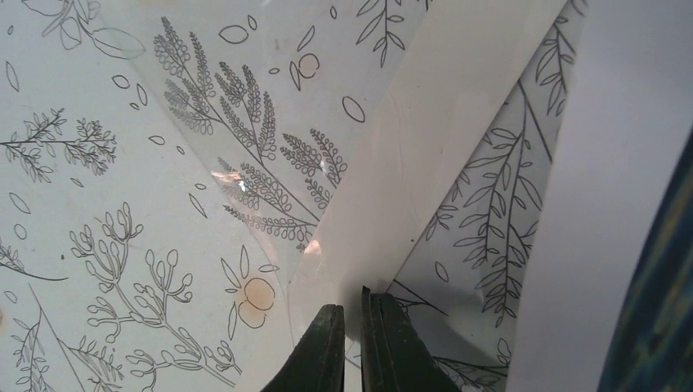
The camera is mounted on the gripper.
From the look of it, the point at x=239, y=126 is 0.098 metres from the camera.
From the look of it, the point at x=325, y=118 is 0.091 metres from the camera.
Given the point at x=511, y=223 and the point at x=38, y=233, the farther one from the lens is the point at x=38, y=233.
When the point at x=335, y=42 and the point at x=174, y=302 are compared by distance to the camera, the closer is the point at x=335, y=42.
Seen from the camera, the point at x=656, y=299 lies at a depth of 0.076 metres.
